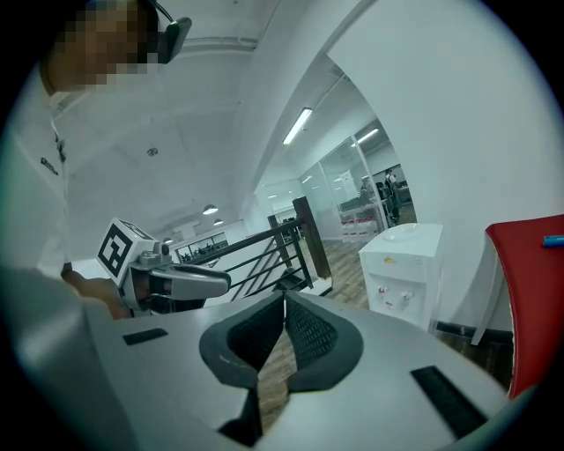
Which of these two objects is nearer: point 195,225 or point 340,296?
point 340,296

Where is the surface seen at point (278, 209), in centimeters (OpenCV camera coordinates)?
(-27.1, -63.2, 446.9)

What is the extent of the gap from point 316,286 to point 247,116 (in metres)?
2.95

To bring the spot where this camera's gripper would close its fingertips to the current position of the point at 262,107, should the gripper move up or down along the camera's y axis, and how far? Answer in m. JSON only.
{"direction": "up", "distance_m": 1.683}

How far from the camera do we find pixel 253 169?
246.3 cm

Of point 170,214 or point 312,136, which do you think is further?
point 170,214

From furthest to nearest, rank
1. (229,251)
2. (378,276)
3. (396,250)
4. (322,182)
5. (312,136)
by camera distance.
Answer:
(322,182)
(312,136)
(229,251)
(378,276)
(396,250)

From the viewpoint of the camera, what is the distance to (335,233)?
3.95 meters

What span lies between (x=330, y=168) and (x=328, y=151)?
0.49 m

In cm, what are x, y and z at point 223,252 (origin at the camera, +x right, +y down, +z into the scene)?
(-64.7, 25.3, 129.3)

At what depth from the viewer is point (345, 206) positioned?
3.43m

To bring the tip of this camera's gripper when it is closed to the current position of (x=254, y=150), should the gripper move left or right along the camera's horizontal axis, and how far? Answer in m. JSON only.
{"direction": "left", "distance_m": 0.552}

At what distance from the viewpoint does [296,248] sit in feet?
5.36

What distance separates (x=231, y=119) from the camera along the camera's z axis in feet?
7.85

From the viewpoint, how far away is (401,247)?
379mm

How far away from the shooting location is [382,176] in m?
4.62

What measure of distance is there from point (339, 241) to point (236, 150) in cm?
368.4

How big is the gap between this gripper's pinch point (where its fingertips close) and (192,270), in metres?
0.16

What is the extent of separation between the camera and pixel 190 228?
5.48 metres

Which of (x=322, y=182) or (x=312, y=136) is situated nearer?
(x=312, y=136)

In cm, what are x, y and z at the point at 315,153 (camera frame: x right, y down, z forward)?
(80.8, -207.3, 340.1)

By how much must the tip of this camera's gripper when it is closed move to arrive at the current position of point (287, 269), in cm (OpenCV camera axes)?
(4.5, 89.1, 286.6)

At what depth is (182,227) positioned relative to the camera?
17.410ft

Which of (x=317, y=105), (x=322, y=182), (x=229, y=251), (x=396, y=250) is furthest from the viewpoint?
(x=322, y=182)

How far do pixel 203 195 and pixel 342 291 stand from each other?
5799 millimetres

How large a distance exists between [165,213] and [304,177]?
600.0 cm

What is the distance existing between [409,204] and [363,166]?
359.9 cm
